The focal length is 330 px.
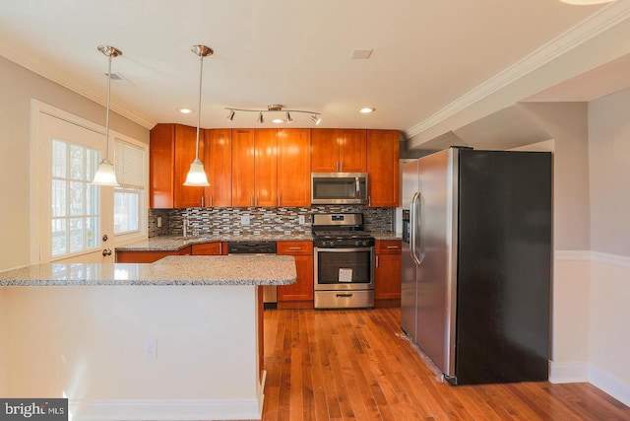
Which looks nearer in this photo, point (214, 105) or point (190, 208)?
point (214, 105)

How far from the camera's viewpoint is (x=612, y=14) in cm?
159

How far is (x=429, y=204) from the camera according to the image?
2.67 meters

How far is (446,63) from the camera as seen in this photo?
2234 mm

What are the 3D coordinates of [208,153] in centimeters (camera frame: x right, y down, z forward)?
(-136, -73, 421)

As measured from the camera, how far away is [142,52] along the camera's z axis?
81.9 inches

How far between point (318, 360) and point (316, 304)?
1.30 meters

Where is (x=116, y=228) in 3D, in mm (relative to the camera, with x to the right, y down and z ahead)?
(-2018, 180, 3375)

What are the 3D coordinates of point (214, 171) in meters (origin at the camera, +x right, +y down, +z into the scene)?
(-1.29, -0.50, 4.23)

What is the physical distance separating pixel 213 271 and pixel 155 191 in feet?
8.03

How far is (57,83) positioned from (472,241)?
3228 mm

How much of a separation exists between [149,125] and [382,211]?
10.3 feet

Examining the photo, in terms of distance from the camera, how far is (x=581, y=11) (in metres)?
1.62

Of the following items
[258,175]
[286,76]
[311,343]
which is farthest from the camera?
[258,175]

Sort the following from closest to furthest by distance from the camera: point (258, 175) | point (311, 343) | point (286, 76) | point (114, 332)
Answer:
point (114, 332)
point (286, 76)
point (311, 343)
point (258, 175)

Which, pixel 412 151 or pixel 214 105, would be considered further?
pixel 412 151

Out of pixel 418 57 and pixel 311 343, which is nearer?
pixel 418 57

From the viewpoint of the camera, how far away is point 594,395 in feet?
7.45

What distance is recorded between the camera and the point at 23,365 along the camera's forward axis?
198 cm

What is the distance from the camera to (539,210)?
241 centimetres

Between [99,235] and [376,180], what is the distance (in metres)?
3.09

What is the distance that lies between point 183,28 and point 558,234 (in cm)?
281

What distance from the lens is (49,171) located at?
2.36m
